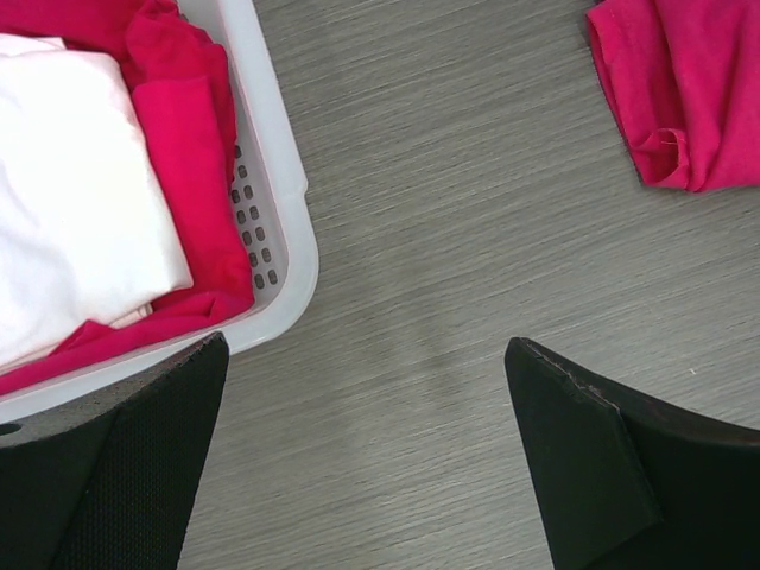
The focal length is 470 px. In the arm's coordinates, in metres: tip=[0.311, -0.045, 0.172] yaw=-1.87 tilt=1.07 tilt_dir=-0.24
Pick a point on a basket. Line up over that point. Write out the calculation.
Basket: pixel (289, 208)
Where the gripper would land: (398, 360)
Offset right in the picture ≈ -0.043 m
Offset up in the picture ≈ 0.066 m
Picture right, in the arm's axes = (cos(yaw), sin(yaw)) = (cos(-1.87), sin(-1.87)) = (-0.295, -0.956)
Picture up, in the arm's axes = (-sin(yaw), cos(yaw)) = (0.956, -0.295)
Move = offset right · picture right + offset up · picture up = -0.043 · (-0.295, -0.956) + 0.066 · (0.956, -0.295) = (0.076, 0.022) m
New position = tip + move = (0.311, -0.045) + (0.076, 0.022) = (0.387, -0.023) m
Length of the move = √(0.076² + 0.022²) = 0.079 m
Lined up before moving (within 0.02 m)? 0.079 ≥ 0.02, so no
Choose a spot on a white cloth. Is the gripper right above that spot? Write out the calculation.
White cloth: pixel (73, 202)
Where the gripper would land: (398, 360)
Offset right in the picture ≈ -0.182 m
Offset up in the picture ≈ 0.089 m
Picture right, in the arm's axes = (cos(yaw), sin(yaw)) = (cos(-1.87), sin(-1.87)) = (-0.295, -0.956)
Picture up, in the arm's axes = (-sin(yaw), cos(yaw)) = (0.956, -0.295)
Move = offset right · picture right + offset up · picture up = -0.182 · (-0.295, -0.956) + 0.089 · (0.956, -0.295) = (0.139, 0.148) m
New position = tip + move = (0.311, -0.045) + (0.139, 0.148) = (0.450, 0.103) m
Length of the move = √(0.139² + 0.148²) = 0.203 m
Lined up (within 0.02 m)? 0.203 ≥ 0.02, so no
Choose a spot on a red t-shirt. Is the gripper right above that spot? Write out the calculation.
Red t-shirt: pixel (689, 95)
Where the gripper would land: (398, 360)
Offset right in the picture ≈ 0.187 m
Offset up in the picture ≈ 0.162 m
Picture right, in the arm's axes = (cos(yaw), sin(yaw)) = (cos(-1.87), sin(-1.87)) = (-0.295, -0.956)
Picture up, in the arm's axes = (-sin(yaw), cos(yaw)) = (0.956, -0.295)
Move = offset right · picture right + offset up · picture up = 0.187 · (-0.295, -0.956) + 0.162 · (0.956, -0.295) = (0.100, -0.227) m
New position = tip + move = (0.311, -0.045) + (0.100, -0.227) = (0.411, -0.272) m
Length of the move = √(0.100² + (-0.227)²) = 0.248 m
Lined up (within 0.02 m)? 0.248 ≥ 0.02, so no
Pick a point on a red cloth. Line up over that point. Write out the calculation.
Red cloth: pixel (178, 130)
Where the gripper would land: (398, 360)
Offset right in the picture ≈ -0.129 m
Offset up in the picture ≈ 0.138 m
Picture right, in the arm's axes = (cos(yaw), sin(yaw)) = (cos(-1.87), sin(-1.87)) = (-0.295, -0.956)
Picture up, in the arm's axes = (-sin(yaw), cos(yaw)) = (0.956, -0.295)
Move = offset right · picture right + offset up · picture up = -0.129 · (-0.295, -0.956) + 0.138 · (0.956, -0.295) = (0.170, 0.083) m
New position = tip + move = (0.311, -0.045) + (0.170, 0.083) = (0.481, 0.038) m
Length of the move = √(0.170² + 0.083²) = 0.189 m
Lined up before moving (within 0.02 m)? 0.189 ≥ 0.02, so no
